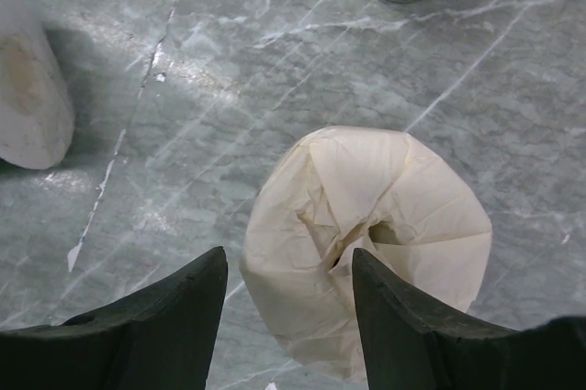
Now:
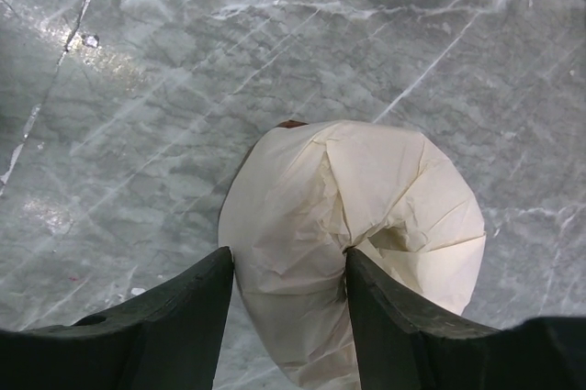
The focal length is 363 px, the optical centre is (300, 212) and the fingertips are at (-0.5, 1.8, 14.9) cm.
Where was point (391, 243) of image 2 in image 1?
[389, 238]
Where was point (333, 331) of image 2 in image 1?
[323, 317]
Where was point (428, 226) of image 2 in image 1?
[416, 219]
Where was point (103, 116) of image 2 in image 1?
[169, 135]
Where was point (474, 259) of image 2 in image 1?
[478, 254]
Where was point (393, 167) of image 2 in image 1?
[375, 167]
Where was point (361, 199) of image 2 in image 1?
[345, 194]
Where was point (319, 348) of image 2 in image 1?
[307, 326]
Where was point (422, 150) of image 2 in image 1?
[408, 148]
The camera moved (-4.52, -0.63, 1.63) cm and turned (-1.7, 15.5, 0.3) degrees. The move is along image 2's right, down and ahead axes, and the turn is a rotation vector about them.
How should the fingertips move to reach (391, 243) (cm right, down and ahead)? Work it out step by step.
Match in image 1: (389, 238)
Lens distortion: small
Without the rotation = (389, 238) rotated by (1.7, -15.5, -0.3) degrees = (289, 226)
Parallax in x = 289 - 391 = -102 px
Pixels from centre = 289 - 300 = -11 px
Depth = (focal length * move right - pixels from centre * move ahead) / parallax = (363 * (-4.52) - (-11) * 1.63) / (-102) = (-1640.76 - (-17.93)) / (-102) = -1622.83 / (-102) = 15.9 cm
Right of the camera = (x - centre x) * depth / focal length = (391 - 300) * 15.9 / 363 = 4.0 cm
Down from the camera = (y - centre y) * depth / focal length = (243 - 212) * 15.9 / 363 = 1.4 cm
From the fingertips = (right, down, depth) - fingertips = (4.0, 1.4, 15.9) - (-0.5, 1.8, 14.9) = (4.5, -0.4, 1.0) cm
If I closed now, would that point be between the fingertips? maybe
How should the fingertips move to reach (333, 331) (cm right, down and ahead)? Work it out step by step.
Match in image 1: (323, 317)
Lens distortion: small
Without the rotation = (323, 317) rotated by (1.7, -15.5, -0.3) degrees = (224, 307)
Parallax in x = 224 - 333 = -109 px
Pixels from centre = 224 - 300 = -76 px
Depth = (focal length * move right - pixels from centre * move ahead) / parallax = (363 * (-4.52) - (-76) * 1.63) / (-109) = (-1640.76 - (-123.88)) / (-109) = -1516.88 / (-109) = 13.9 cm
Right of the camera = (x - centre x) * depth / focal length = (333 - 300) * 13.9 / 363 = 1.3 cm
Down from the camera = (y - centre y) * depth / focal length = (331 - 212) * 13.9 / 363 = 4.6 cm
From the fingertips = (right, down, depth) - fingertips = (1.3, 4.6, 13.9) - (-0.5, 1.8, 14.9) = (1.8, 2.8, -1.0) cm
If I closed now, would that point be between the fingertips? maybe
